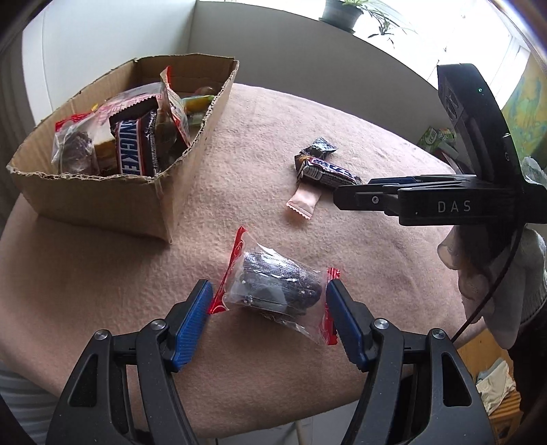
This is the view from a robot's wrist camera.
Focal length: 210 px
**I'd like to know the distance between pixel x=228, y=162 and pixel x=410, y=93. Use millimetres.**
about 927mm

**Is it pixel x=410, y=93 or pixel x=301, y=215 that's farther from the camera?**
pixel x=410, y=93

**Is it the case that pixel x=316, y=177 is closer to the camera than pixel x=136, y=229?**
nope

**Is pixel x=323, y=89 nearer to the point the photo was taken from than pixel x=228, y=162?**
nope

